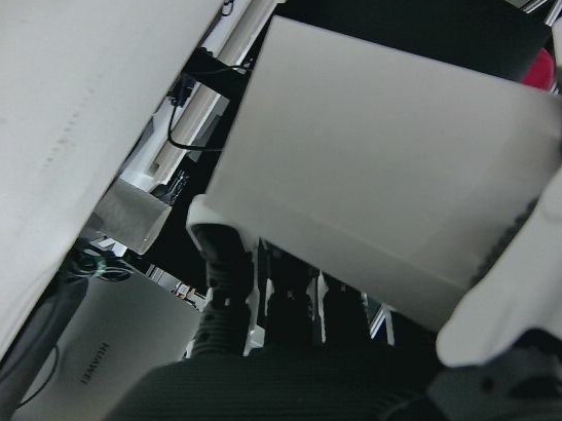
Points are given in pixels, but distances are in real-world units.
The distance separating the spot at pixel <111, 340> and the spot at pixel <509, 16> is roughly 72.1 cm.
In camera coordinates, the spot at pixel <334, 123> has a depth of 10.3 cm.
In terms of distance to the camera, between the spot at pixel <548, 140> and the spot at pixel <33, 385> the larger belongs to the spot at pixel <33, 385>.
In camera coordinates, the spot at pixel <509, 16> has a depth of 58.0 cm.
The image puts the spot at pixel <438, 236> at a depth of 9.7 cm.
From the look of it, the spot at pixel <434, 322> is 10.6 cm from the camera.
